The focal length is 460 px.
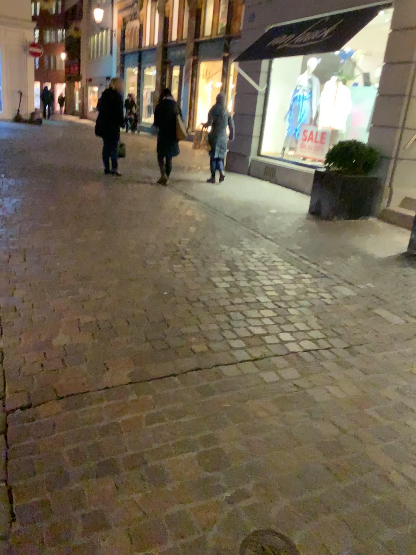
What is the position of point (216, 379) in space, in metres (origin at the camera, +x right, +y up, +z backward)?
(0.05, -0.53, -2.28)

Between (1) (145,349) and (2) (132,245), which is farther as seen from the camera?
(2) (132,245)

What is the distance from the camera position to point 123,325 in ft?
8.94

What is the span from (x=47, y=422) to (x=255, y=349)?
1.18 meters

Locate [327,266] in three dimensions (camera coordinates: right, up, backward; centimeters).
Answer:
(112, 4, -431)

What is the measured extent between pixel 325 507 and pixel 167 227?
3.60 meters

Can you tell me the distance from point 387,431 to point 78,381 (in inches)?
55.9

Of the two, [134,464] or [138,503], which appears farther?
[134,464]

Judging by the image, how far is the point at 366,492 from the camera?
1.68 meters

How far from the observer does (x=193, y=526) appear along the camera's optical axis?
148cm

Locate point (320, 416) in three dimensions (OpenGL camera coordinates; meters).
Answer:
(0.51, -0.65, -2.07)

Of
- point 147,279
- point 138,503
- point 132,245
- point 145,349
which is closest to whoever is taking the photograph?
point 138,503

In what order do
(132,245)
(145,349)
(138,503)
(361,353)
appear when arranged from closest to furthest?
1. (138,503)
2. (145,349)
3. (361,353)
4. (132,245)

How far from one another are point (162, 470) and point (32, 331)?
1274mm

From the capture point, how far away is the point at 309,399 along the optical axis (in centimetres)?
219

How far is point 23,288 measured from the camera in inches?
124

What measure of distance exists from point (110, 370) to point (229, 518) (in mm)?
987

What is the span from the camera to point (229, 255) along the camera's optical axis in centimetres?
422

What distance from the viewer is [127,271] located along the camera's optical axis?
11.7 ft

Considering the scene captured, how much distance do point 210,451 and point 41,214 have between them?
380cm

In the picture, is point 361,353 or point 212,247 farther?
point 212,247

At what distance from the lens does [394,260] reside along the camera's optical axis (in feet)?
15.6

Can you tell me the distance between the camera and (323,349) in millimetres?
2693
